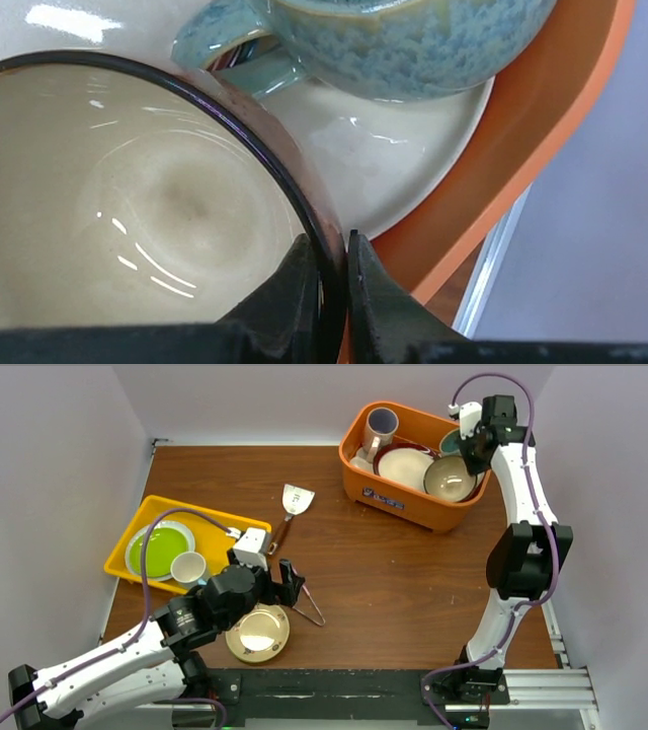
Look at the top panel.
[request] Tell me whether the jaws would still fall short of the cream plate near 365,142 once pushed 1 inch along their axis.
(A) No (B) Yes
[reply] B
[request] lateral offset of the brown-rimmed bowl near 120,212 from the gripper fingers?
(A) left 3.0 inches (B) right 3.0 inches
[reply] A
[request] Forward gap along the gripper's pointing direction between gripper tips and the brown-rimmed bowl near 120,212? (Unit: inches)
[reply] 0.8 inches
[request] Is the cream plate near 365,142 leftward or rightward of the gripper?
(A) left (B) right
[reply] B
